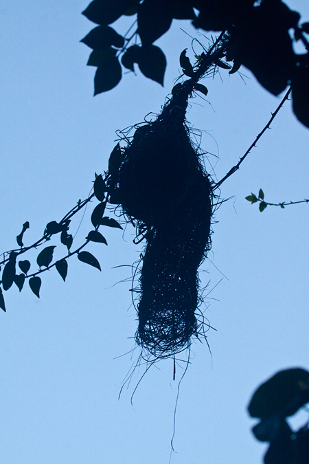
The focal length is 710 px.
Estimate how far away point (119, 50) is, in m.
0.66
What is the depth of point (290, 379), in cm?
55.4
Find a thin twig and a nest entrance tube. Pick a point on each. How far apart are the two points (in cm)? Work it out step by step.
Thin twig: at (253, 144), depth ≈ 98.4 cm
Nest entrance tube: at (168, 227), depth ≈ 97.3 cm
Difference across the image ≈ 16.5 cm
Depth difference = 98.4 − 97.3 = 1.1 cm
Distance = √(difference across the image² + depth difference²) = √(16.5² + 1.1²) = 16.5 cm
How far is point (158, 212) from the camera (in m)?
0.97
